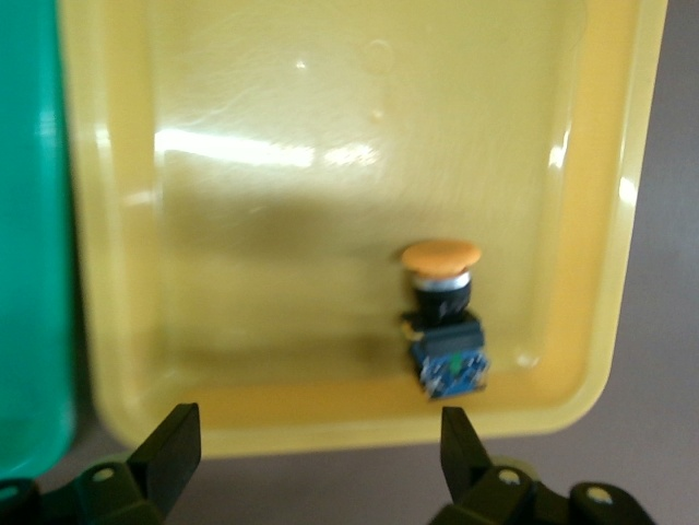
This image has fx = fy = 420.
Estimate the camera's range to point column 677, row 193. 255 mm, roughly.
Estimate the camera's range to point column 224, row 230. 214 mm, roughly.
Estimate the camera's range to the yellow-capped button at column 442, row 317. 216 mm, roughly.
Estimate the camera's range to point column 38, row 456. 201 mm, roughly.
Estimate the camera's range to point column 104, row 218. 182 mm, roughly.
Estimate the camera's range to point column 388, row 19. 210 mm, roughly.
